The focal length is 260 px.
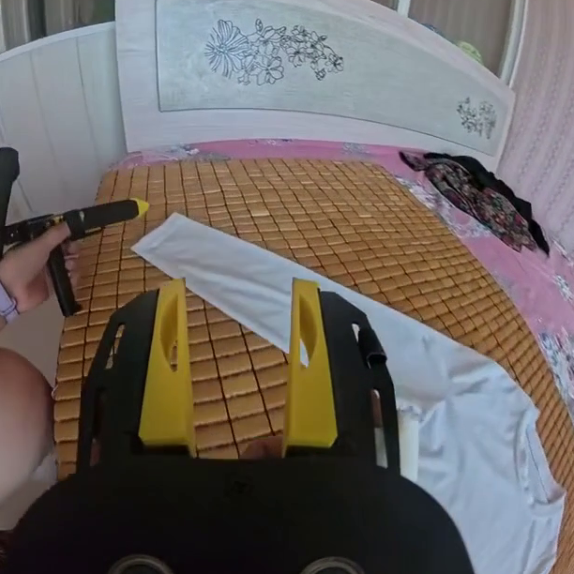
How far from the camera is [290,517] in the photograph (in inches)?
1.59

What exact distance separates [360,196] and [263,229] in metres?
0.313

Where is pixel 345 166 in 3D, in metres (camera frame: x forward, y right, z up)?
(0.755, 0.188, 0.362)

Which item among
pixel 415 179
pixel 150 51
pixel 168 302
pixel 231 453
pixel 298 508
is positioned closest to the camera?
pixel 298 508

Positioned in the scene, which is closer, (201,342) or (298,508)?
(298,508)

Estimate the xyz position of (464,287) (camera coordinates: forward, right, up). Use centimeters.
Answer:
(48.8, 36.9, -0.2)

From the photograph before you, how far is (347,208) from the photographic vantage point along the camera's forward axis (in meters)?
0.578

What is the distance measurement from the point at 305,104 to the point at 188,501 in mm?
957

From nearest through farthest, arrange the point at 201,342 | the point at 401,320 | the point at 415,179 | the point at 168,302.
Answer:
the point at 168,302, the point at 201,342, the point at 401,320, the point at 415,179

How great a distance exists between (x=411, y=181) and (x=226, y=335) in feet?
2.666

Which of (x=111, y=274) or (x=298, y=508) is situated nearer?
(x=298, y=508)

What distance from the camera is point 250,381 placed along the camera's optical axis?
11.00 inches

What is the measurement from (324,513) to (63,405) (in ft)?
1.015

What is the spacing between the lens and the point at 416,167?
0.904 metres

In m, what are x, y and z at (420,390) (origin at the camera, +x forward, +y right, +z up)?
(0.305, 0.174, -0.129)

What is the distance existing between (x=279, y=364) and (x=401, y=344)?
0.173m

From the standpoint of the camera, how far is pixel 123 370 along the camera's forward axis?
0.067 m

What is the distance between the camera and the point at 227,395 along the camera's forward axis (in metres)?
0.263

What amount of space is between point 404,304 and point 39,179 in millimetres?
1181

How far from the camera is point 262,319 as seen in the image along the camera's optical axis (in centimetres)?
33.6

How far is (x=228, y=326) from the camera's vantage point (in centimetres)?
32.0

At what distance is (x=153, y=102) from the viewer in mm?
569

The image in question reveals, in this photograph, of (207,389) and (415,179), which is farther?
(415,179)
